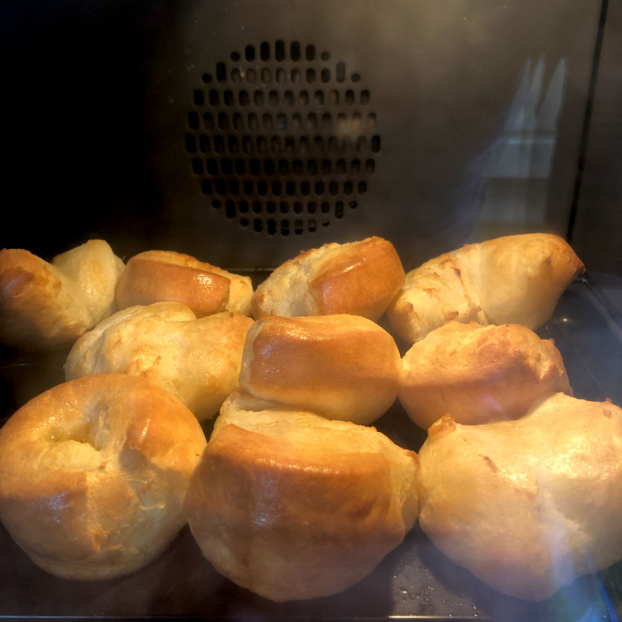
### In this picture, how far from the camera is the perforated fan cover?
approx. 50.8 cm

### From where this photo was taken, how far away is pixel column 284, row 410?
approx. 38.4 cm

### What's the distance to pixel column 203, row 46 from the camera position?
approx. 48.3 cm

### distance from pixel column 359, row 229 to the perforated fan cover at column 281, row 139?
approx. 9.2 cm

